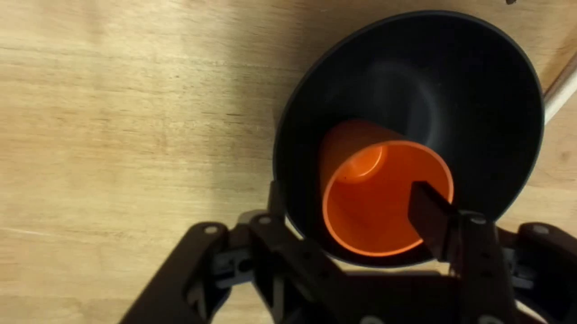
Which of point (482,97) and point (67,217) is the camera farther from?
Point (67,217).
Which of point (354,301) and point (331,150) is the camera farther from?
Point (331,150).
Determine the distance from point (482,97) to point (67,217). A rough figure will do.
Around 331 mm.
